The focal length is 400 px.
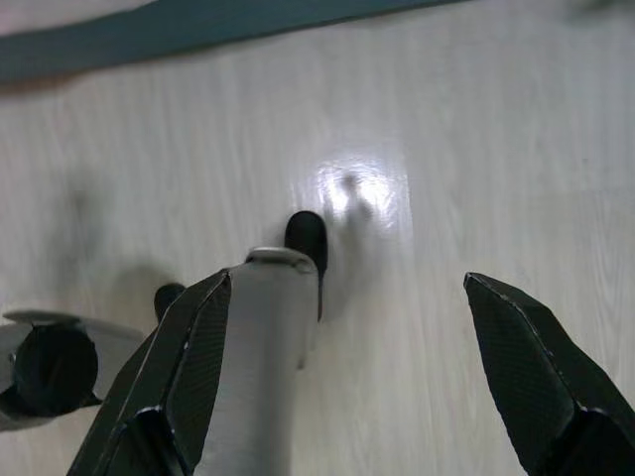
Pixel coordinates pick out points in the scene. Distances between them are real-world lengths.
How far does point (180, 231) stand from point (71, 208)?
0.631 feet

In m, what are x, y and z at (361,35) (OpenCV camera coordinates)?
(0.069, -0.299, 0.604)

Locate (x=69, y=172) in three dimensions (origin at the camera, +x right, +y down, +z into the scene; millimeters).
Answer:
(-414, -105, 680)

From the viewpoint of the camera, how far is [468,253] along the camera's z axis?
0.631 metres

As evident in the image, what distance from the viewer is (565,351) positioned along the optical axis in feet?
0.248

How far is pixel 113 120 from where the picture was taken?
0.662 meters

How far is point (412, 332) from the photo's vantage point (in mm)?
663

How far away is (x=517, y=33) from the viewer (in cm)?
57.9

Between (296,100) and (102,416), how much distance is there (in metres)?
0.609

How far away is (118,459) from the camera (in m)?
0.063

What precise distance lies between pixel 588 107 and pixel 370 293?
42.1cm

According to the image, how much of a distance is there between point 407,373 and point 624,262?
0.373m

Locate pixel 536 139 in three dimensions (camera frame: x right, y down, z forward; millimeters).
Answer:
(330, -142, 601)

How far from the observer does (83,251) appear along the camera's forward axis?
2.305ft

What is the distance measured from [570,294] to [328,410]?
16.94 inches

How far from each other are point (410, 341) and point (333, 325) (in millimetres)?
129

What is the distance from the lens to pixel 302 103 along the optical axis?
0.628 meters

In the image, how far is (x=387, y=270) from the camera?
0.646m
